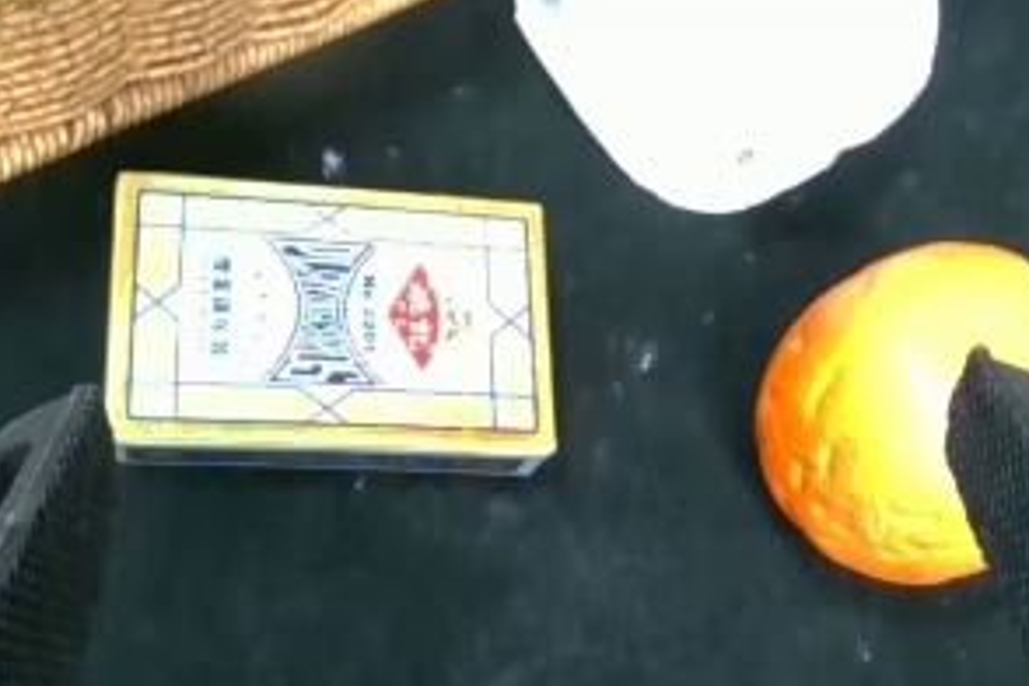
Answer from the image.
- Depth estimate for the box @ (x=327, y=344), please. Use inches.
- Around 9.6in.
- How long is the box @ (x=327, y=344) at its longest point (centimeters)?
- Around 9.5cm.
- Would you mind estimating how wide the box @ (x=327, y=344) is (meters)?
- Around 0.063m.
